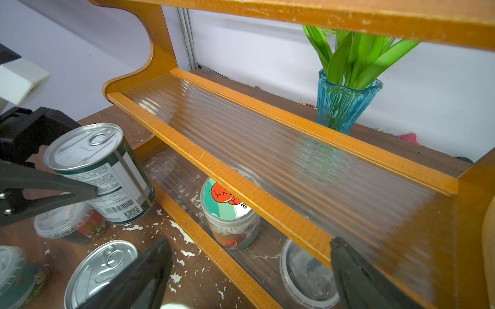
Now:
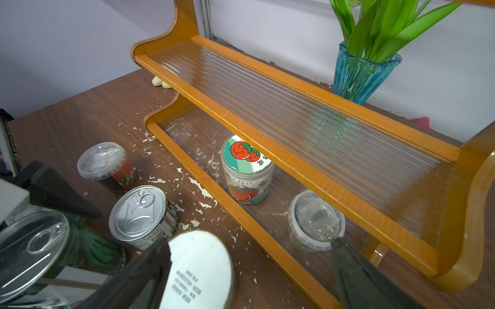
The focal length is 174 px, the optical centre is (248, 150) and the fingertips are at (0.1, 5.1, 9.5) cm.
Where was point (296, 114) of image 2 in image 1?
[280, 148]
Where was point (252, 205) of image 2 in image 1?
[240, 249]
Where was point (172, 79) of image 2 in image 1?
[145, 119]
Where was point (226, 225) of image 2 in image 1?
[212, 277]
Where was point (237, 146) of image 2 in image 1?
[218, 187]
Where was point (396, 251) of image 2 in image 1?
out of view
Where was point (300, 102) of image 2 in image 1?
[284, 133]
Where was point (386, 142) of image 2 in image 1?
[377, 174]
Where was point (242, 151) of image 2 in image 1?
[224, 192]
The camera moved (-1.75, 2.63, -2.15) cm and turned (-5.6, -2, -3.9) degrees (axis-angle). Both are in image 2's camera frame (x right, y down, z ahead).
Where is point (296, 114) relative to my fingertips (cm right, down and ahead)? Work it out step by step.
In image 1: (280, 148)
Lens distortion: small, but non-square pixels can throw off triangulation
Depth ~ 23.2 cm
Right of the camera ~ 6.5 cm
Down from the camera ~ -4.6 cm
From the fingertips = (right, down, depth) - fingertips = (6.5, -4.6, 23.2) - (0.1, 5.1, 9.5) = (6.4, -9.7, 13.7) cm
Between the fingers? no
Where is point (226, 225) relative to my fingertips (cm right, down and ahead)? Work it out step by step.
In image 1: (212, 277)
Lens distortion: small, but non-square pixels can throw off triangulation
Depth ~ 29.3 cm
Right of the camera ~ -3.7 cm
Down from the camera ~ 11.8 cm
From the fingertips = (right, down, depth) - fingertips = (-3.7, 11.8, 29.3) - (0.1, 5.1, 9.5) = (-3.8, 6.7, 19.8) cm
Between the fingers? no
